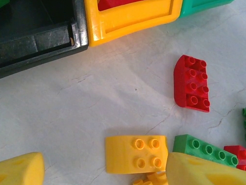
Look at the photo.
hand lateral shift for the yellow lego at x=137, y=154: 3cm to the right
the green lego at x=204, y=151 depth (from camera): 18cm
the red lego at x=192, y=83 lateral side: right
